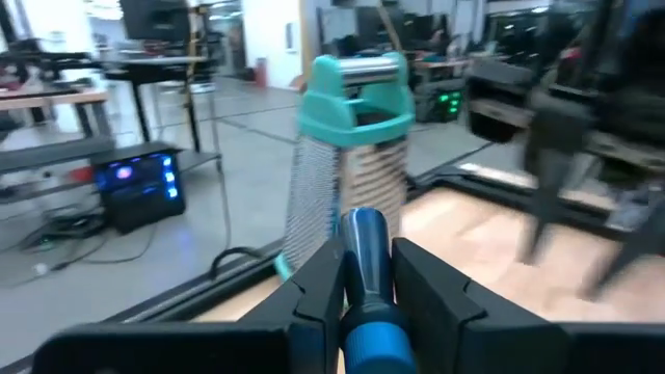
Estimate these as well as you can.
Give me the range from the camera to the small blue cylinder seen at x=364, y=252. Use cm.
About 9.6 cm

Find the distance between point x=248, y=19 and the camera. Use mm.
About 5708 mm

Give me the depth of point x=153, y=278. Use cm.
About 174.0 cm

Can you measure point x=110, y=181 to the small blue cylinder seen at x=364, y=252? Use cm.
About 238.5 cm

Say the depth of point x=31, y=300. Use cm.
About 159.4 cm

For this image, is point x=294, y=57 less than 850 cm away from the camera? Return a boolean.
True

